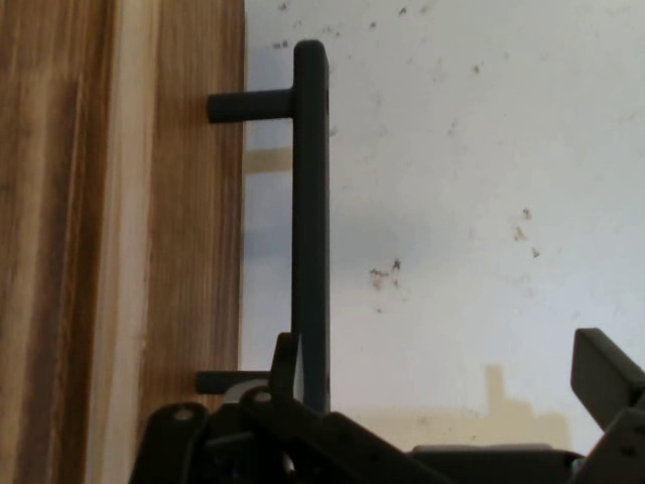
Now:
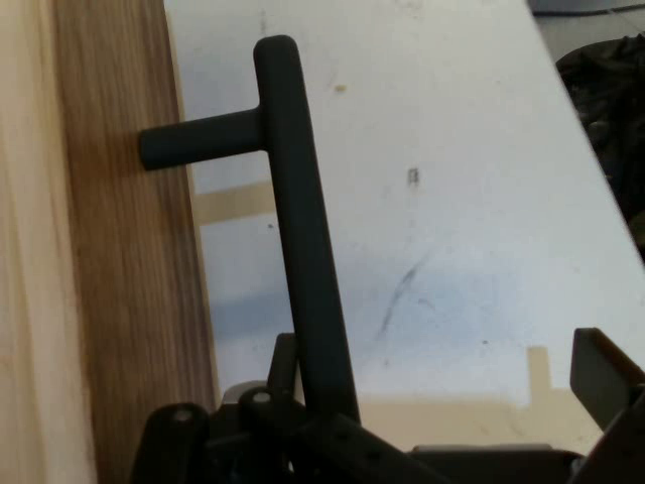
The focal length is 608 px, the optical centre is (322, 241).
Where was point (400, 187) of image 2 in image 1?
out of view
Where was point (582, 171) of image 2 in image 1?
out of view
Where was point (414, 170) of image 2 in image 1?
out of view
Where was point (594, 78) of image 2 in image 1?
out of view
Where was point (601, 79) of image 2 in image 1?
out of view
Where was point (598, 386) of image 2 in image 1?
on the gripper
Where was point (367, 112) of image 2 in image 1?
out of view
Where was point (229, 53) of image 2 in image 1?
out of view
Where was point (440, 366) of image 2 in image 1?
out of view
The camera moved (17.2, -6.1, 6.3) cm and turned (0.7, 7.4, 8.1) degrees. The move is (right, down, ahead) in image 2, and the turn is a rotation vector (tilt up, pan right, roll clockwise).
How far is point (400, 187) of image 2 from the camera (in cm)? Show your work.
Match in image 1: out of view, so can't triangulate
Depth by eye: about 25.5 cm
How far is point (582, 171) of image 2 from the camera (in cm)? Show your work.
Match in image 1: out of view, so can't triangulate
Depth by eye: about 24.7 cm
